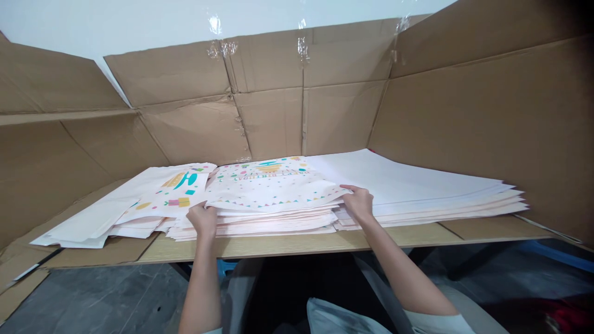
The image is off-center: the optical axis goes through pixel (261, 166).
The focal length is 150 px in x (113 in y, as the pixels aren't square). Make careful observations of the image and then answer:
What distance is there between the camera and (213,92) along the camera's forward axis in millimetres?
605

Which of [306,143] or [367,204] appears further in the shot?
[306,143]

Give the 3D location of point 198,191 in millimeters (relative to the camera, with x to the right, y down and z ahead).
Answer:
(-220, 117, 506)

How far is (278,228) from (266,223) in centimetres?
3.2

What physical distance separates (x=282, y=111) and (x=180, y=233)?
695 mm

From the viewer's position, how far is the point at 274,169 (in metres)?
0.678

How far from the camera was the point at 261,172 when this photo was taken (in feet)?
2.172

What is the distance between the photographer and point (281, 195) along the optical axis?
1.411ft

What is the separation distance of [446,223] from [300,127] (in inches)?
24.20

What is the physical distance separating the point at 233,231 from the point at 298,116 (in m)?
0.658

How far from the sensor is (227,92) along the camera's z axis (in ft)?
1.985

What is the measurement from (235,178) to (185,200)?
8.66 inches

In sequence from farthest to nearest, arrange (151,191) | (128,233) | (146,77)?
(146,77), (151,191), (128,233)

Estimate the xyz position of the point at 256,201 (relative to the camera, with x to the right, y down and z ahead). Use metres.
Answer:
(-0.016, 0.133, 0.410)

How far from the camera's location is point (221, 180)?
0.618 metres

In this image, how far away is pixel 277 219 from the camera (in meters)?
0.356

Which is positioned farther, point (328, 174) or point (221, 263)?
point (221, 263)

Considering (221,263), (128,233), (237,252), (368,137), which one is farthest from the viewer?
(221,263)

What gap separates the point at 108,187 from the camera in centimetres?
54.3

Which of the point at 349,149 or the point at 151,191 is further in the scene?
the point at 349,149

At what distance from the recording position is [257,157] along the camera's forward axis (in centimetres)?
80.5

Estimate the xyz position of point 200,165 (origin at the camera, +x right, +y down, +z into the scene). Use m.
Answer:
(-0.306, -0.002, 0.725)

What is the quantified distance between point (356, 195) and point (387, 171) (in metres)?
0.309
